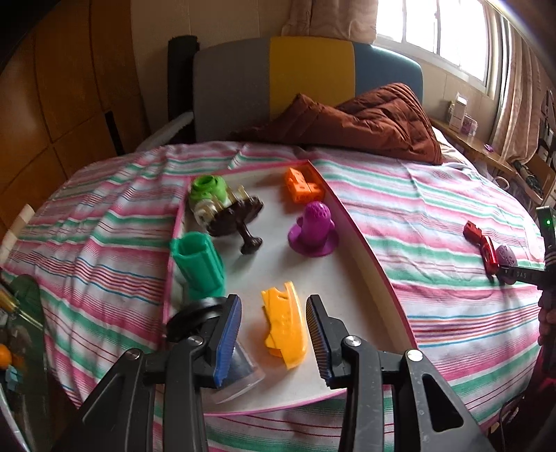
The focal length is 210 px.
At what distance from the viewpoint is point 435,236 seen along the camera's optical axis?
0.247 m

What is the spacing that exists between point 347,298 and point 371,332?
4.0 cm

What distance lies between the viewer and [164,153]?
1.437 ft

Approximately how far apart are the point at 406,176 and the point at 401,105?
293 millimetres

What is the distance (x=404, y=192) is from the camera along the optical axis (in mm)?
316

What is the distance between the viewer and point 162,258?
231mm

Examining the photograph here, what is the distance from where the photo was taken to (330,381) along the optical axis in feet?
0.211

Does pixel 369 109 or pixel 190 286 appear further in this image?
pixel 369 109

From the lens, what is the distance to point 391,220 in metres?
0.265

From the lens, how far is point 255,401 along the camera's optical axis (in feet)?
0.423

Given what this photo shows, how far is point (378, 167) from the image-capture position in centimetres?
37.3

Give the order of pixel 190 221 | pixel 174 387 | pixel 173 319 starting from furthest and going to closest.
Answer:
1. pixel 190 221
2. pixel 173 319
3. pixel 174 387

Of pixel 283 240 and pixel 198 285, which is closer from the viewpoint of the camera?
pixel 198 285

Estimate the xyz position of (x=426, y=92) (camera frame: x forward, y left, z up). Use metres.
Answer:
(0.802, -0.942, 0.923)

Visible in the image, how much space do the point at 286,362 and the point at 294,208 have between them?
19.4 cm

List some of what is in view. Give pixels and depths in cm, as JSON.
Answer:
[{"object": "lime-green cap", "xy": [209, 189], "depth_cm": 25.2}, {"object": "ridged green cup", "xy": [200, 268], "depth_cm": 16.7}]

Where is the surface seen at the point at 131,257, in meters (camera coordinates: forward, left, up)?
(0.236, 0.186, -0.019)

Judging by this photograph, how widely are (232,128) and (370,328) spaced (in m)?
0.991
